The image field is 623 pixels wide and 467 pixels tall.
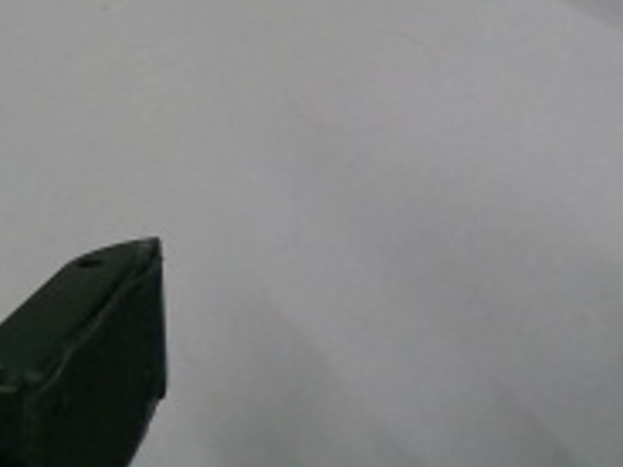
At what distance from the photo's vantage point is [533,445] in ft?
0.398

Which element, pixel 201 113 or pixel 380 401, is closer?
pixel 380 401

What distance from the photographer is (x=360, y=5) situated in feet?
0.661

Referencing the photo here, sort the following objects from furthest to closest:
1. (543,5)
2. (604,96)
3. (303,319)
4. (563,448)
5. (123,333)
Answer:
(543,5) → (604,96) → (303,319) → (563,448) → (123,333)

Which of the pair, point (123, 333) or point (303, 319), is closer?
point (123, 333)

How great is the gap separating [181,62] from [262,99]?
0.093ft

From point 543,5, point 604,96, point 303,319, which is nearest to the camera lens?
point 303,319

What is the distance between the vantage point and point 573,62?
0.177 m

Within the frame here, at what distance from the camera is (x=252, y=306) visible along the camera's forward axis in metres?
0.146

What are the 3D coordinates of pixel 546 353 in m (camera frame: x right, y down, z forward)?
(0.043, 0.022, 0.131)

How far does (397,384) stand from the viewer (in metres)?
0.132

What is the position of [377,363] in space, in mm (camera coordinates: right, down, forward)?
(12, 24, 135)

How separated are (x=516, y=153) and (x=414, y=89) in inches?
1.25

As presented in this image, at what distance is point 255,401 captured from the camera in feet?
0.439

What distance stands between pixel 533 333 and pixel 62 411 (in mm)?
92

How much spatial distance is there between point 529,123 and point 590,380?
6.4 centimetres

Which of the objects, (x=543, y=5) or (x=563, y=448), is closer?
(x=563, y=448)

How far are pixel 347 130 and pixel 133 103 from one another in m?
0.056

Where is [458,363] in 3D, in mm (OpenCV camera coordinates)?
(27, 24, 132)

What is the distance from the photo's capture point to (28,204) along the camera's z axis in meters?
0.172

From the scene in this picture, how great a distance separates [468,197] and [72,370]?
104 mm

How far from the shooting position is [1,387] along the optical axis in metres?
0.063

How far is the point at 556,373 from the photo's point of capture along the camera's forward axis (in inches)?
5.06
